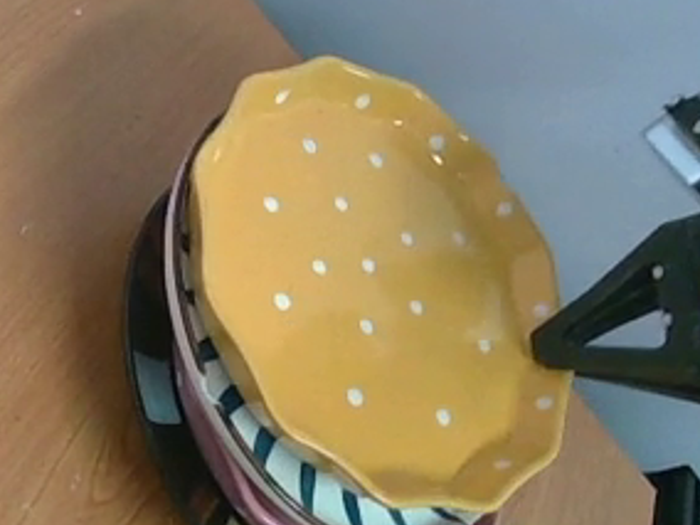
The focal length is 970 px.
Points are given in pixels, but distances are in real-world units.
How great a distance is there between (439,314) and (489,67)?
0.224m

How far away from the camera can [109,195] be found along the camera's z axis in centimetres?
41.1

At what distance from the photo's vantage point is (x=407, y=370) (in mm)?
409

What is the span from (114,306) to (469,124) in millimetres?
310

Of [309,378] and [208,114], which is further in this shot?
[208,114]

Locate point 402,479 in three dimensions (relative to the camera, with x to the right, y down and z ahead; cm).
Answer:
(1.9, 8.3, 37.6)

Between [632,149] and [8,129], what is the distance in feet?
1.236

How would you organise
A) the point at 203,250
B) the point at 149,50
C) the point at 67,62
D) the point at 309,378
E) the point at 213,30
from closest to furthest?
1. the point at 203,250
2. the point at 309,378
3. the point at 67,62
4. the point at 149,50
5. the point at 213,30

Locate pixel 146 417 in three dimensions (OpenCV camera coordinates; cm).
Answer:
(-7.3, 5.6, 34.1)

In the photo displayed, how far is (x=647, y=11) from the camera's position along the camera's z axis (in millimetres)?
566

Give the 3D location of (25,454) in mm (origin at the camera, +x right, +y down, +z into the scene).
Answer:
(-114, 68, 325)

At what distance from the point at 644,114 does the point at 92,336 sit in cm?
36.7

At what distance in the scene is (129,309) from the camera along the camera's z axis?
0.359 m

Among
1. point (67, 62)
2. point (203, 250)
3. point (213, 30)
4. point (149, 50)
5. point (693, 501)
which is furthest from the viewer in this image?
point (693, 501)

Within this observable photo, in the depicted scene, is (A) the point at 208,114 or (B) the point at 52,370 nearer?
(B) the point at 52,370

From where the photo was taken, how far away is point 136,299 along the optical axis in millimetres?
363

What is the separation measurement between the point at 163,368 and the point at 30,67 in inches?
6.04

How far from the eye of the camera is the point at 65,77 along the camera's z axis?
422 mm

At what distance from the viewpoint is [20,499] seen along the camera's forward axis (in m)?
0.316

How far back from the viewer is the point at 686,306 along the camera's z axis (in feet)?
1.304

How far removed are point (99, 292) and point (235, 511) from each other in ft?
0.345

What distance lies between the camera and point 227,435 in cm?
33.1

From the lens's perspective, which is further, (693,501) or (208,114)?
(693,501)
